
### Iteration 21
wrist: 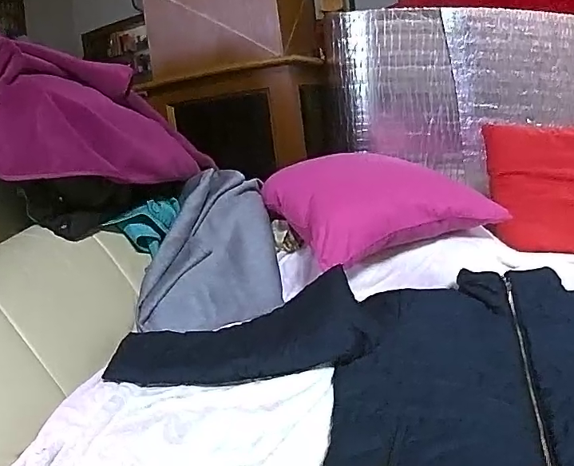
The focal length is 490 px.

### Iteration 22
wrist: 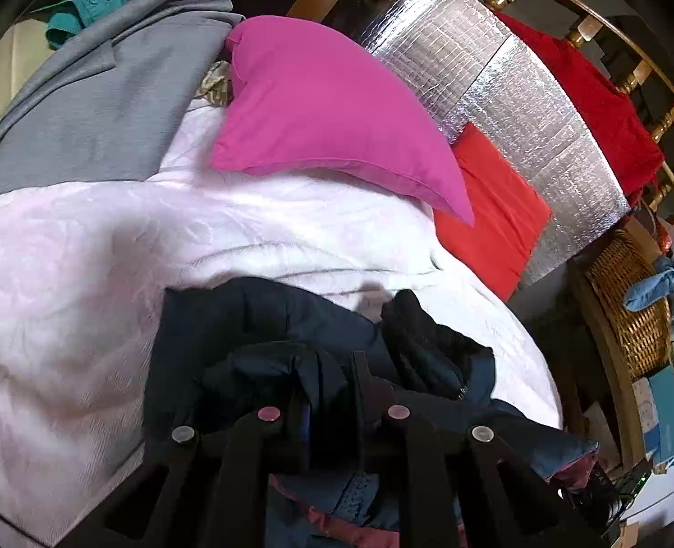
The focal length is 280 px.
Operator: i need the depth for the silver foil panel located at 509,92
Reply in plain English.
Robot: Maybe 51.7 cm.
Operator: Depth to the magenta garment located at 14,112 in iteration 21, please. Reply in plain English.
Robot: The depth is 66.7 cm.
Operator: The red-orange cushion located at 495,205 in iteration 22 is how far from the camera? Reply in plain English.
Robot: Approximately 62.8 cm.
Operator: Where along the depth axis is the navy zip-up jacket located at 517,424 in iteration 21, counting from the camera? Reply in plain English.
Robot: The depth is 44.2 cm.
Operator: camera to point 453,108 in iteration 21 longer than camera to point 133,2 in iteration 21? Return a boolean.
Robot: False
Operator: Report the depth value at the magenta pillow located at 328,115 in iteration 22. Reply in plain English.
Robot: It's about 22.5 cm away.
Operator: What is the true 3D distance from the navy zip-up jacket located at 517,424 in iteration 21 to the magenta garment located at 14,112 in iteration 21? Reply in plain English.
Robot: Estimated: 80.5 cm.
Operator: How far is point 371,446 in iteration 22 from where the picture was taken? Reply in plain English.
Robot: It's roughly 6.7 cm from the lens.
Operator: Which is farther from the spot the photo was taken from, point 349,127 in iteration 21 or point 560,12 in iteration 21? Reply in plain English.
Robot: Probably point 349,127 in iteration 21.
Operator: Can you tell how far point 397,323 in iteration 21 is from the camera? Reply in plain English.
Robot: 64.6 cm from the camera.
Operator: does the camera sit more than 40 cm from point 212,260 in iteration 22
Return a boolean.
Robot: False
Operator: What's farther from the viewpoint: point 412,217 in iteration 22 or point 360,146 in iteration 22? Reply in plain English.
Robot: Probably point 412,217 in iteration 22.
